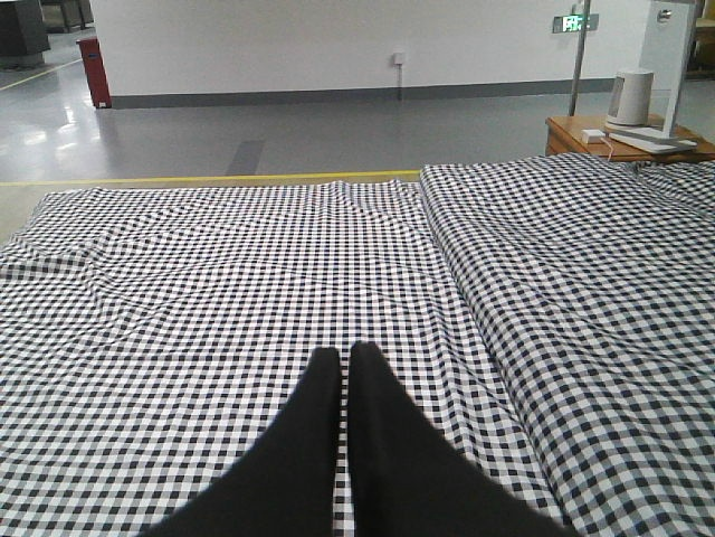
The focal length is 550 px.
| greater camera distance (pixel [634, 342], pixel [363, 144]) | pixel [363, 144] |
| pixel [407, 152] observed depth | 337.8 centimetres |
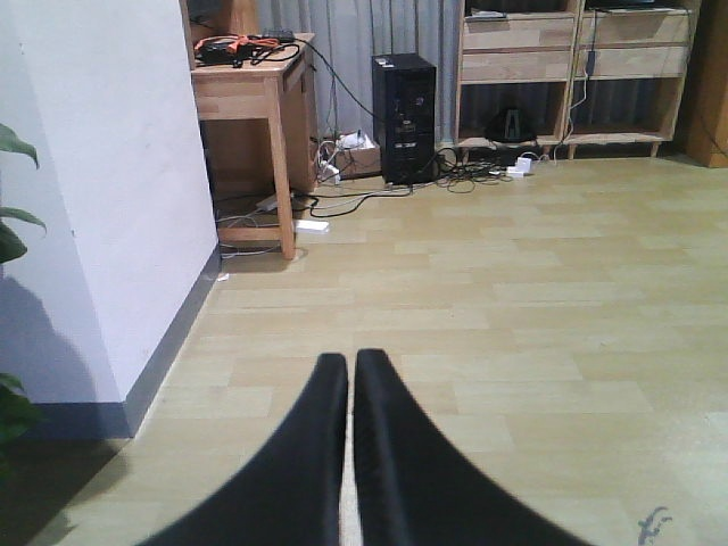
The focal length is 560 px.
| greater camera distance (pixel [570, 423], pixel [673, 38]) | pixel [673, 38] |
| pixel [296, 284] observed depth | 204.3 centimetres |
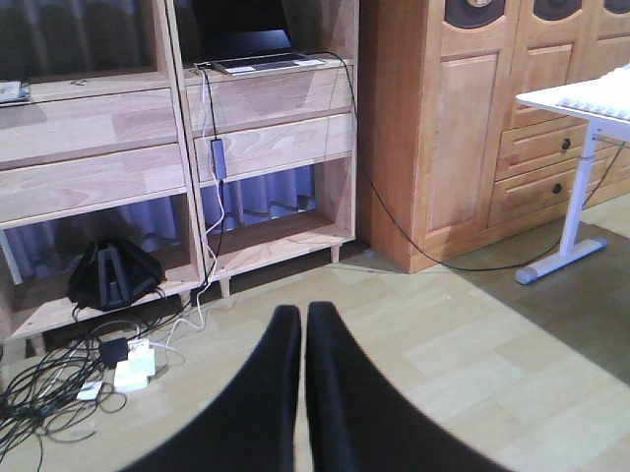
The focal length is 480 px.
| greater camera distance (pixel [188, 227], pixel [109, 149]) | pixel [188, 227] |
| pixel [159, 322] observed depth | 162.3 centimetres |
